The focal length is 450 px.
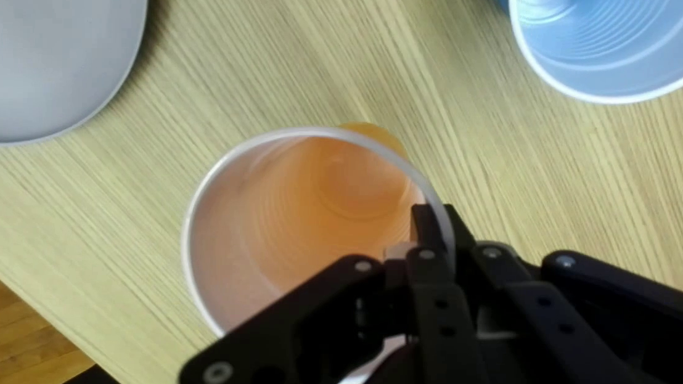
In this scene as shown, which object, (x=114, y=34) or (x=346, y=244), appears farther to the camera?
(x=114, y=34)

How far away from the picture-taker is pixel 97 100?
1.014 ft

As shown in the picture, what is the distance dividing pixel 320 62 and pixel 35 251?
0.929 ft

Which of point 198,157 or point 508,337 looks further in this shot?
point 198,157

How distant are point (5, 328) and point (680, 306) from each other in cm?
207.9

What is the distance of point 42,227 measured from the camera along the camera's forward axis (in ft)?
1.192

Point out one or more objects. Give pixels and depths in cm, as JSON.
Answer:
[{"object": "blue cup", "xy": [619, 37], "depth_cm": 22.5}]

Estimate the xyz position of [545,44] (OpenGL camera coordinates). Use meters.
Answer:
(0.116, 0.084, -0.254)

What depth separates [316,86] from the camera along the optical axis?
0.298m

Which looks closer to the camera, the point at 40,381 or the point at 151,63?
the point at 151,63

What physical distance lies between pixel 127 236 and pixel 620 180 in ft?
1.205

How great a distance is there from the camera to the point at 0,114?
1.051 feet

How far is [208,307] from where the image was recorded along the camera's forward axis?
0.501 ft

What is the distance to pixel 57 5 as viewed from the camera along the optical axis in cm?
29.0

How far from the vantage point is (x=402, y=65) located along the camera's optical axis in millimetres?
288

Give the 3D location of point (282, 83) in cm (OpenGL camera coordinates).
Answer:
(-3.9, 7.2, -30.0)

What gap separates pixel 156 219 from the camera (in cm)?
35.2

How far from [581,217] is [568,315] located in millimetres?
258
